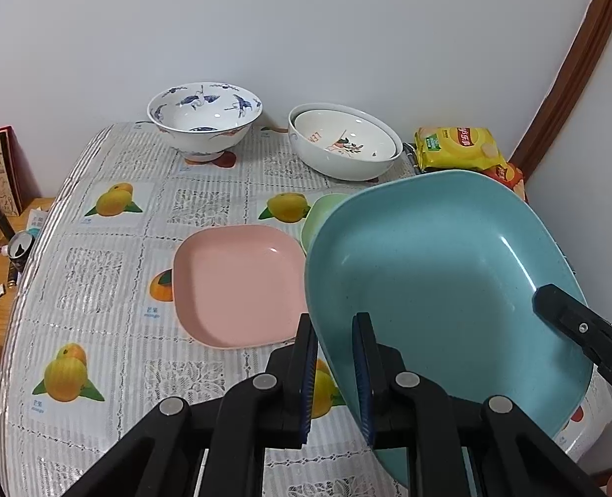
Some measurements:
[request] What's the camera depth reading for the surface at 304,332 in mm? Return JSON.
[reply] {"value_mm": 103}
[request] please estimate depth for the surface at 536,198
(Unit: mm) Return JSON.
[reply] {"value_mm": 642}
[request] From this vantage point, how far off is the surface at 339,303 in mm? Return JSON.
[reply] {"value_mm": 134}
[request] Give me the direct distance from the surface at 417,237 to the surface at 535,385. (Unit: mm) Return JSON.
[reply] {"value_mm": 108}
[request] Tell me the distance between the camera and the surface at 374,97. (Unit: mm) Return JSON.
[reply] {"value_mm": 541}
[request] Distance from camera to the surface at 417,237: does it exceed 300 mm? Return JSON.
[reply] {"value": false}
